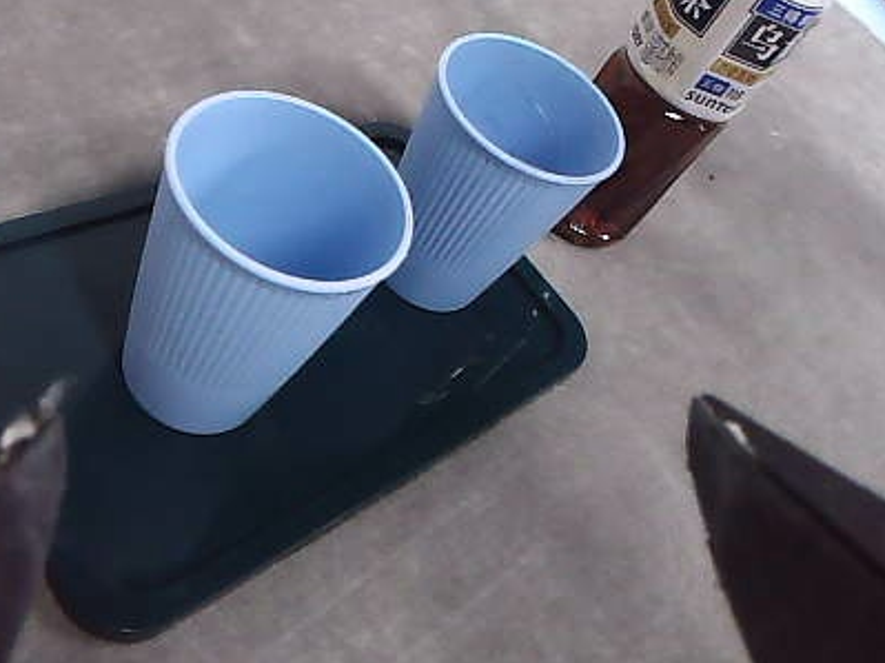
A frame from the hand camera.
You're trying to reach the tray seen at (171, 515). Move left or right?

Should be left.

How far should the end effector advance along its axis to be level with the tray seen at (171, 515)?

Approx. 183 mm.

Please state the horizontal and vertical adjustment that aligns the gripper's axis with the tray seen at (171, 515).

The gripper should go 72 mm left and 157 mm down.

